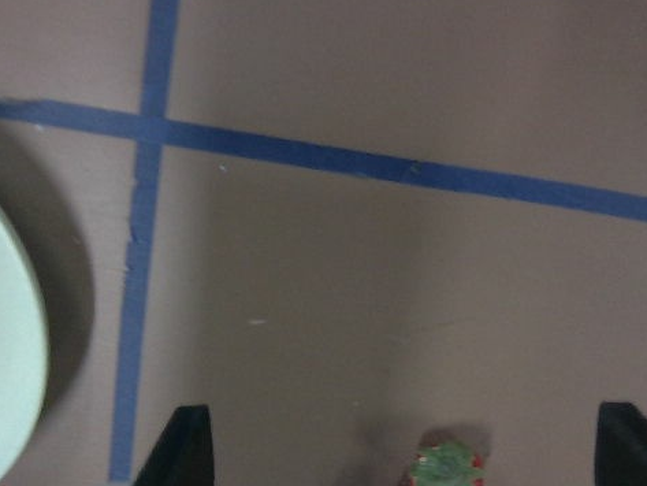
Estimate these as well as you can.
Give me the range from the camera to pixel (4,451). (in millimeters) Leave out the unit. 265
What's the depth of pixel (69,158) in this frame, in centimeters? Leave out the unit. 24.5
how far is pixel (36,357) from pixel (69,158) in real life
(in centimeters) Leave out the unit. 7.9
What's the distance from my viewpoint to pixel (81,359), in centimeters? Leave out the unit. 27.2
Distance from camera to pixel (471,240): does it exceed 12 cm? yes
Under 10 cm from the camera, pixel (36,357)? no
